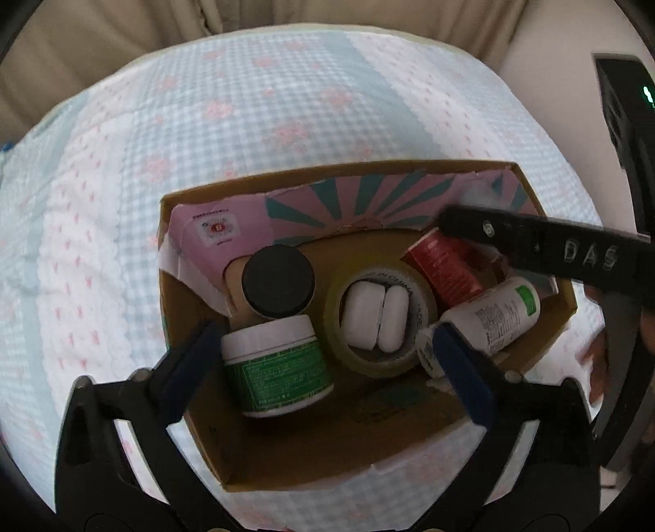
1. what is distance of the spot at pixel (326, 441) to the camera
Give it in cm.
11.9
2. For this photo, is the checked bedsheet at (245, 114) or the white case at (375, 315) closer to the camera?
white case
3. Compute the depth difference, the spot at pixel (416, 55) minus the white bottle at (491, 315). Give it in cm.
27.1
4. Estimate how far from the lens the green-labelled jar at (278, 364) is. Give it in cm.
13.4
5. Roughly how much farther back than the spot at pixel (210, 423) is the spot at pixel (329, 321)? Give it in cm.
8.3
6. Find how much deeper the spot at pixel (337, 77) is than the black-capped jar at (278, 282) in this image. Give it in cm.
16.5
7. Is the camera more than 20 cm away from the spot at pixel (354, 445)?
nope
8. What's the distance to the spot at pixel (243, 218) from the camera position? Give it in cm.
16.7
